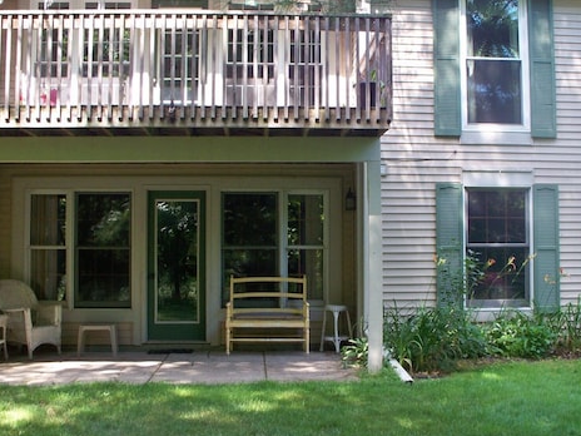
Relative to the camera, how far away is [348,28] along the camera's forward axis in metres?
6.83

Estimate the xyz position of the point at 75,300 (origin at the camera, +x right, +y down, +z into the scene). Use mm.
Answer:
(-3009, 1152, 9632)

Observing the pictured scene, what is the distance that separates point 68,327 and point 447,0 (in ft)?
22.5

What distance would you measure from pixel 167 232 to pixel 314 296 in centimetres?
230

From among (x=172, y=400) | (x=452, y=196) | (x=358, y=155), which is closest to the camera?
(x=172, y=400)

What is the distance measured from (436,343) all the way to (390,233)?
1.89 meters

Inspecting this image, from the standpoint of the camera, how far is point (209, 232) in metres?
9.63

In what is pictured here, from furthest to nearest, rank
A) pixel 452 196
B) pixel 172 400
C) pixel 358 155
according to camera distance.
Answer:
pixel 452 196 → pixel 358 155 → pixel 172 400

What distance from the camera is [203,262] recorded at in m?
9.65

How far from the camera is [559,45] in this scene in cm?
909

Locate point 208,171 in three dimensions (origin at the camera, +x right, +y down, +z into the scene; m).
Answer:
(-1.17, -0.67, 9.72)

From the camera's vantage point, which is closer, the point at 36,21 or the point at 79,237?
the point at 36,21

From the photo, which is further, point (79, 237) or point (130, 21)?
point (79, 237)

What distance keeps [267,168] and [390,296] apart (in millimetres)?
2550

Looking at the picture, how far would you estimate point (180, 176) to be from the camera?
9.73 meters

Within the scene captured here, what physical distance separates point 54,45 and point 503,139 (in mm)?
5799

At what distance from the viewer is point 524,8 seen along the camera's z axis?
913 cm

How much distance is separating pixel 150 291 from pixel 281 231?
2.02 metres

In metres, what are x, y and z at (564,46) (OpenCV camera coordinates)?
(3.74, -2.34, 9.09)

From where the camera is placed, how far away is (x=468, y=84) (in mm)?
9064

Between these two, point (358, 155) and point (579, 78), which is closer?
point (358, 155)

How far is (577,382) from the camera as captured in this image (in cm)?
650

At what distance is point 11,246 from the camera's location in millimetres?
9611
